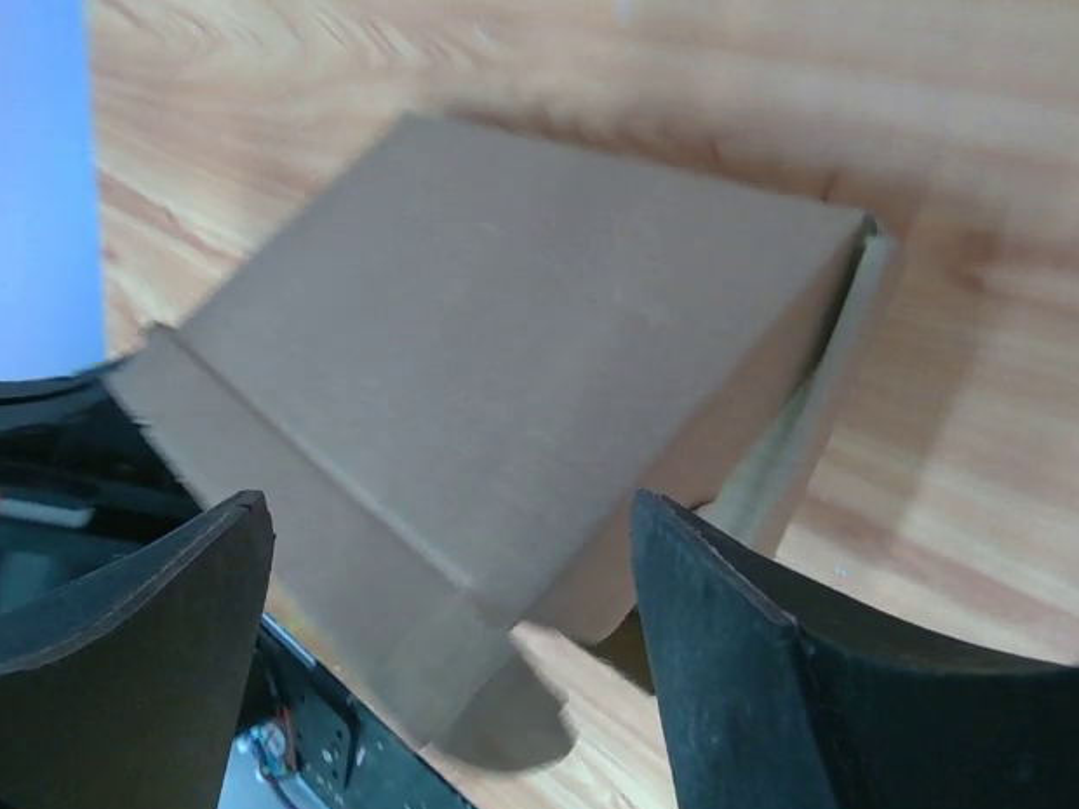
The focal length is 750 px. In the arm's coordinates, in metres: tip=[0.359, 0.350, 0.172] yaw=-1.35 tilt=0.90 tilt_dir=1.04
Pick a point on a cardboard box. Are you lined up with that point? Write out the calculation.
Cardboard box: pixel (536, 320)
Where the gripper would land, going straight down: (553, 445)
Gap right in the image: about -0.026 m
Gap up in the image: about 0.023 m
Image right, in the arm's axes = (cos(yaw), sin(yaw)) = (cos(-1.35), sin(-1.35)) = (0.219, -0.976)
Image up, in the arm's axes = (-sin(yaw), cos(yaw)) = (0.976, 0.219)
Move = gap right * image right + gap up * image up = -0.026 * (0.219, -0.976) + 0.023 * (0.976, 0.219) = (0.017, 0.030) m
Goal = tip + move = (0.359, 0.350) + (0.017, 0.030) = (0.376, 0.380) m
Length of the move = sqrt(0.017^2 + 0.030^2) = 0.034 m
Lined up (within 0.02 m)? 0.034 >= 0.02, so no
